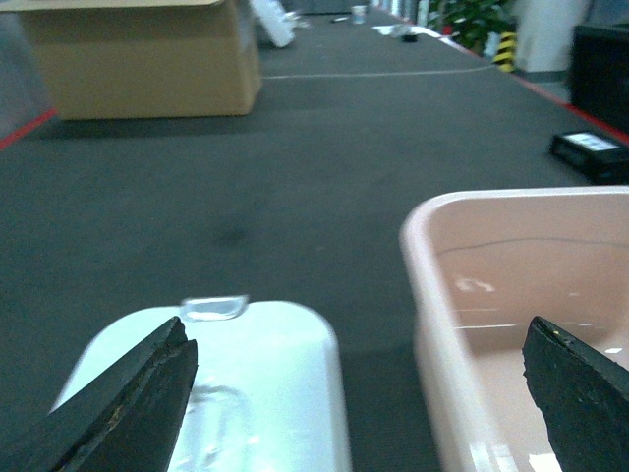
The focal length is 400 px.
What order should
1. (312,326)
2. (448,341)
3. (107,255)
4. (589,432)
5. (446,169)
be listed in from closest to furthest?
(589,432), (448,341), (312,326), (107,255), (446,169)

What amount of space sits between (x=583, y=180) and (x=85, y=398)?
2.496 ft

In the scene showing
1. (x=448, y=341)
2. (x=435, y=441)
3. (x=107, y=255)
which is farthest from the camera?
(x=107, y=255)

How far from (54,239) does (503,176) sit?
0.70m

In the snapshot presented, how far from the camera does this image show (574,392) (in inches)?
3.25

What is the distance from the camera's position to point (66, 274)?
0.49m

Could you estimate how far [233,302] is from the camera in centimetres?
41.9

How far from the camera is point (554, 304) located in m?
0.36

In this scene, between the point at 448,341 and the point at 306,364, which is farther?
the point at 306,364

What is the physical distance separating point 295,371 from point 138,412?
0.29 metres

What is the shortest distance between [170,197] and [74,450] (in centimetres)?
62.5

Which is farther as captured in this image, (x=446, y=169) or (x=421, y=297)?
(x=446, y=169)

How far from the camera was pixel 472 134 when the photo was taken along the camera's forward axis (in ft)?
2.73

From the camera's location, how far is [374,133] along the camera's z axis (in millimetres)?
852

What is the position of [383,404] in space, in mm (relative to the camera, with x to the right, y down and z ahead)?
(51, 136, 339)

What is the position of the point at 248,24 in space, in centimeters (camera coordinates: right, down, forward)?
(-18.7, -54.6, 97.2)

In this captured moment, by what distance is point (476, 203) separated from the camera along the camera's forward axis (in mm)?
304

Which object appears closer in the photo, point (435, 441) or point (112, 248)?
point (435, 441)

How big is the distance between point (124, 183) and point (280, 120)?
1.282ft

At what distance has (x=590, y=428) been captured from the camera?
79 millimetres

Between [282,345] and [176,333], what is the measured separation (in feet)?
0.96

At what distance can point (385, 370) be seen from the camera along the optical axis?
1.199ft

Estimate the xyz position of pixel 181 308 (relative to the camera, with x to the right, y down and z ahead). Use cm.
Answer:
(-15.0, 6.6, 41.7)
